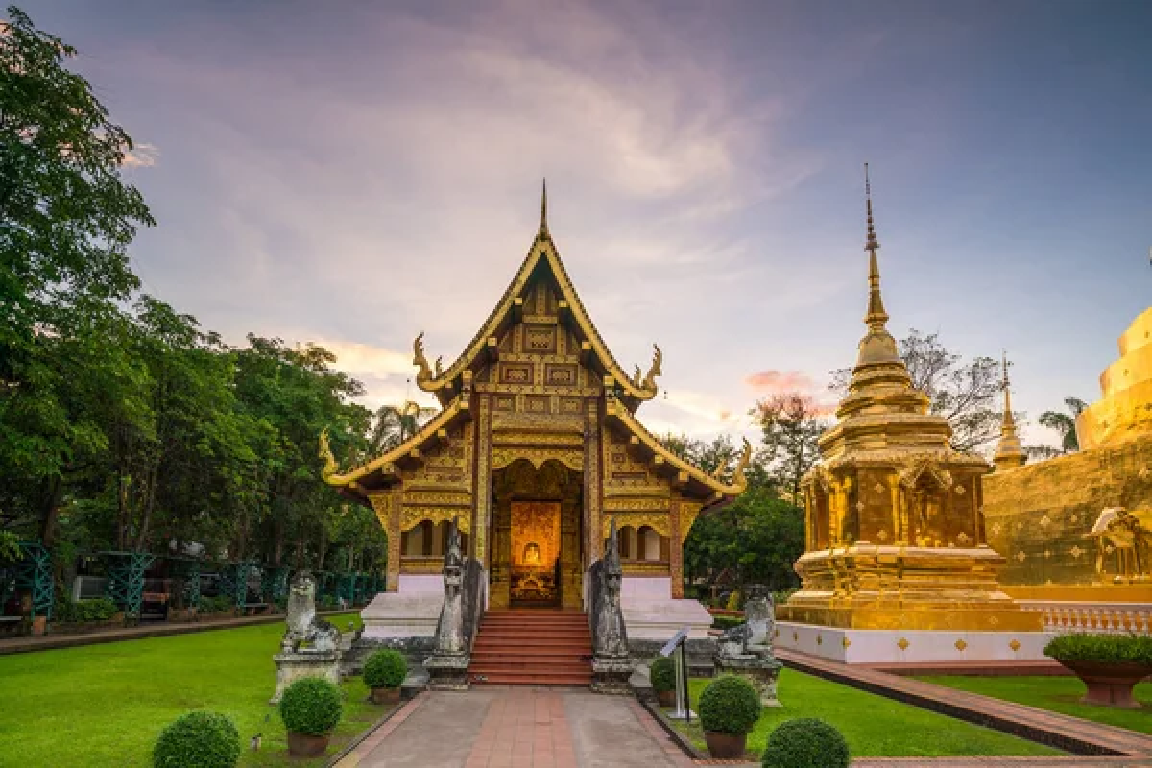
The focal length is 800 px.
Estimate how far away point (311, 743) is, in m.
7.217
